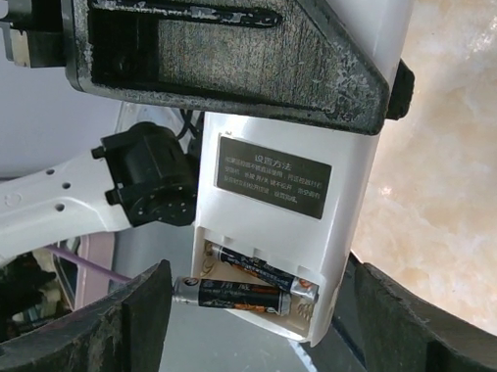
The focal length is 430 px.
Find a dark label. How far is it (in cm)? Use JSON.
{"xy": [274, 176], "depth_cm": 12.7}
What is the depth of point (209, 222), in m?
0.145
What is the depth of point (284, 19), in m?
0.102
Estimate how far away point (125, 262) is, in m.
0.741
